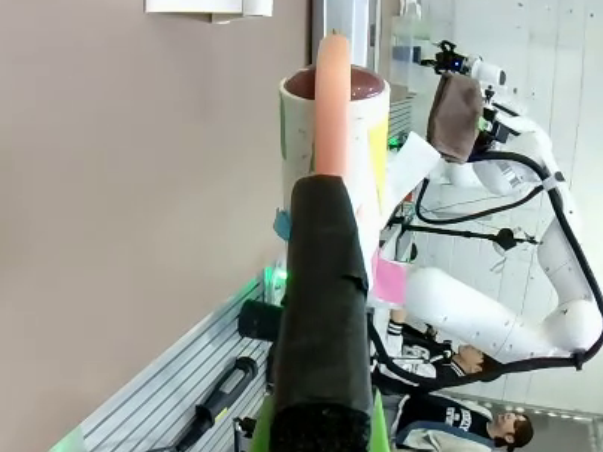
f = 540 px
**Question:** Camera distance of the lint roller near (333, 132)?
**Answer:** 17.7 centimeters

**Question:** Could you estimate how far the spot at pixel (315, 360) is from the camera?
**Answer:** 11.0 centimeters

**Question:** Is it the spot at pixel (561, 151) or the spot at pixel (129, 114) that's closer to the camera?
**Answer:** The spot at pixel (129, 114)

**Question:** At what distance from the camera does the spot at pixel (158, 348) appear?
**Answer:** 53.7 centimeters

